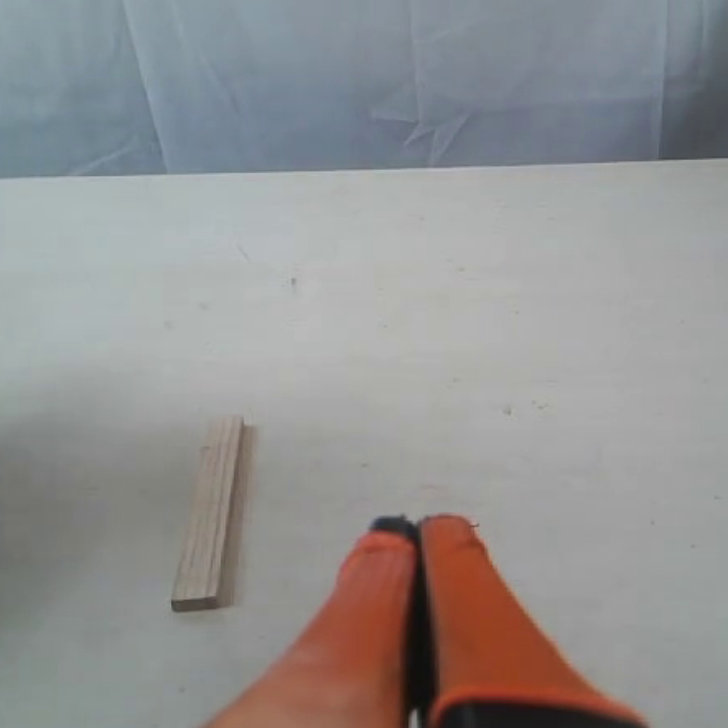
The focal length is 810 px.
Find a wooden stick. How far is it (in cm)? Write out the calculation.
Location: (213, 541)
Edge pixels: (193, 511), (238, 520)
Span in pixels = √((238 - 193)² + (520 - 511)²) = 46 px
Real span ≈ 2.0 cm
Depth = focal length × real span / span in pixels = 810 × 2.0 / 46 = 35.2 cm
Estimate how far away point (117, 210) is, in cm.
62.2
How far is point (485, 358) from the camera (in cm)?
45.5
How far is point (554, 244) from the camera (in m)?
0.561
